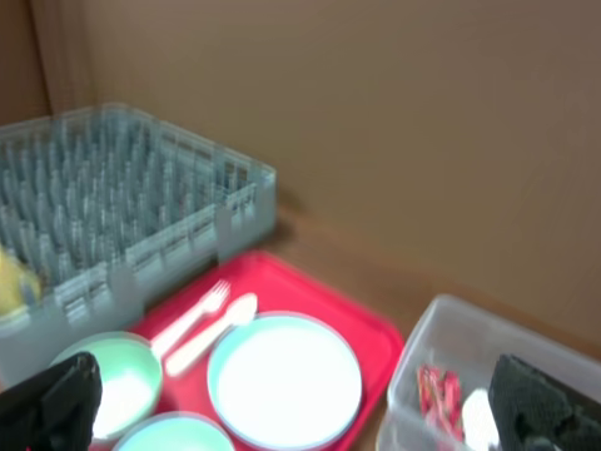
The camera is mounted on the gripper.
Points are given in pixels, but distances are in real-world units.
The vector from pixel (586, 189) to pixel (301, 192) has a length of 46 cm.
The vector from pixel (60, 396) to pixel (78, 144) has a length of 86 cm.
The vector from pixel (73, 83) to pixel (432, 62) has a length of 86 cm.
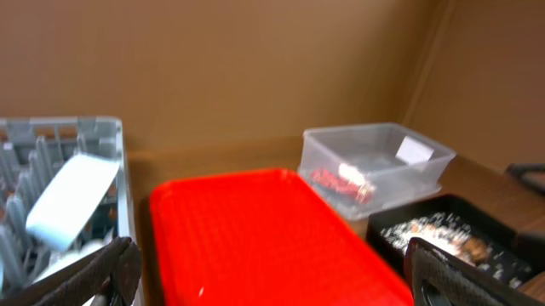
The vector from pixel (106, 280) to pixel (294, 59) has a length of 68 cm.
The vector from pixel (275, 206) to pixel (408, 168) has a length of 26 cm.
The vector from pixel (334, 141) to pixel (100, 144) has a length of 48 cm.
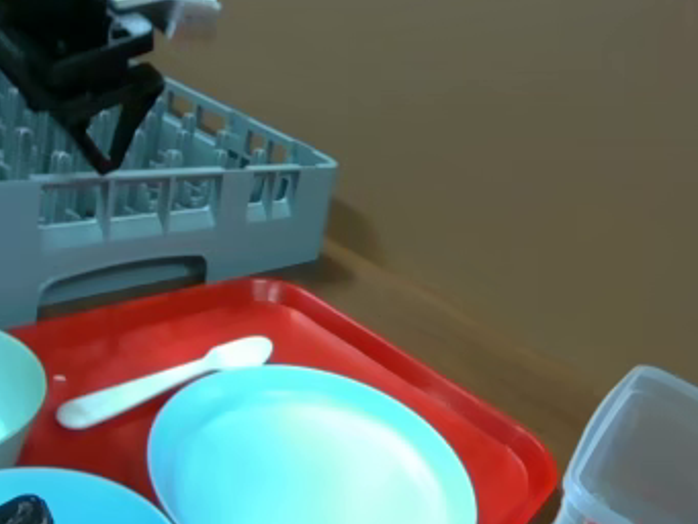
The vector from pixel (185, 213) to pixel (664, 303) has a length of 41 cm.
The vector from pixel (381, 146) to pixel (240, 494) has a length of 43 cm.
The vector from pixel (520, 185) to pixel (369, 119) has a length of 18 cm.
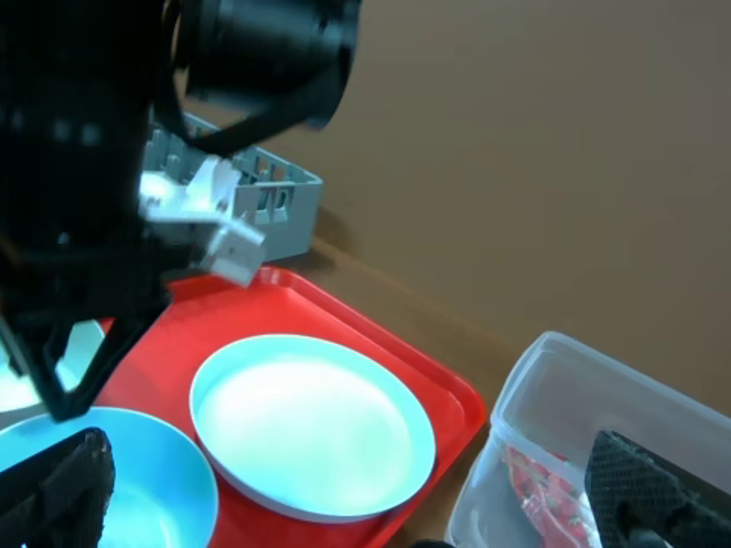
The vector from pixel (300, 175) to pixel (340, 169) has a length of 7 cm.
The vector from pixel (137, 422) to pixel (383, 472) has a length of 17 cm.
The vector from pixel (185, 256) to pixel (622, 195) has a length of 49 cm.
